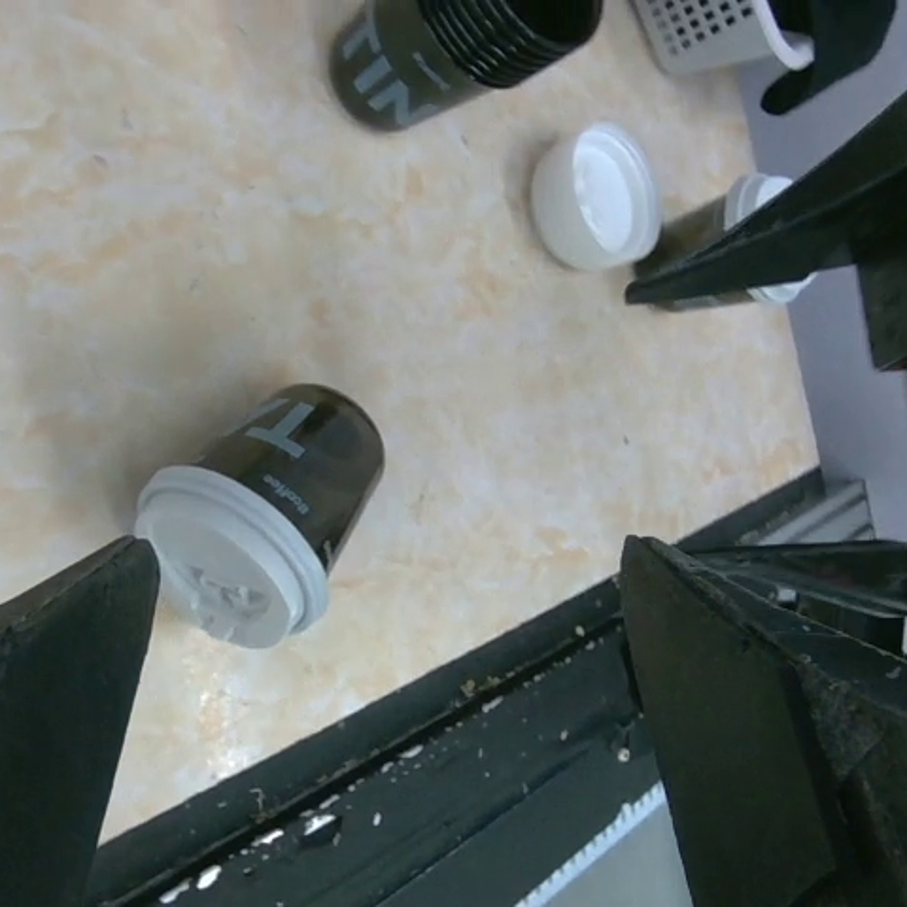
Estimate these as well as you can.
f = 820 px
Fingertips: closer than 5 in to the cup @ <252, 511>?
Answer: nope
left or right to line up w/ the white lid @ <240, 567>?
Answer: Confirmed: left.
